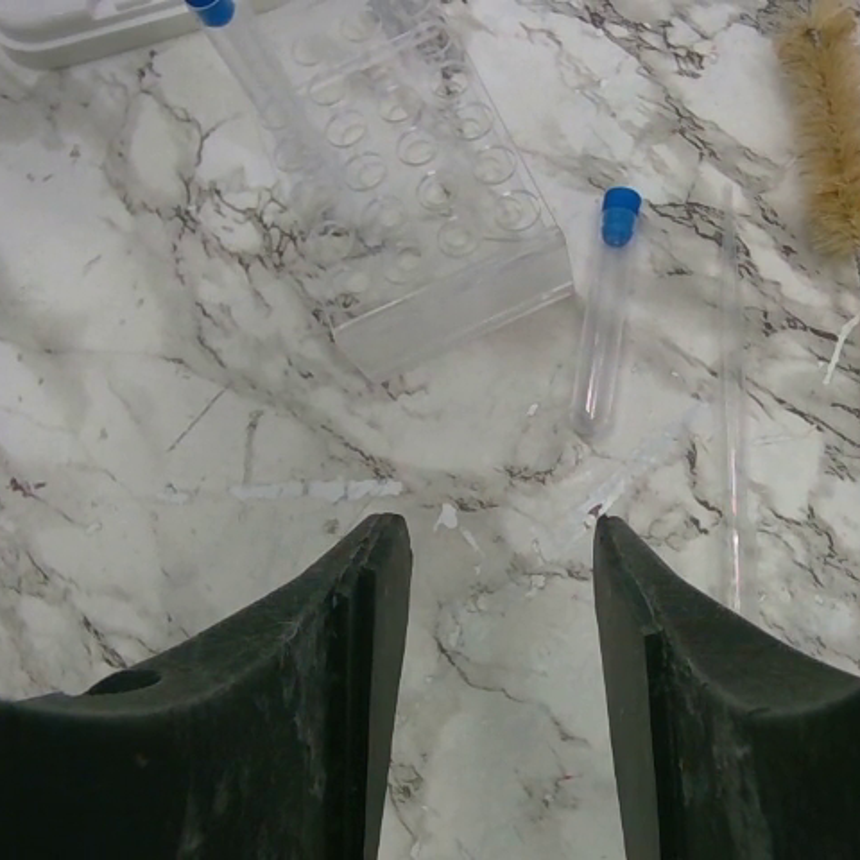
**Question:** Imagine arms parked at each side of the frame. Which arm, right or left, would need to stretch more to reach the tube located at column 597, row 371?
(A) right
(B) left
**Answer:** (B)

**Question:** Would it be wrong to say the tube is in the left half of the picture?
(A) no
(B) yes
**Answer:** (B)

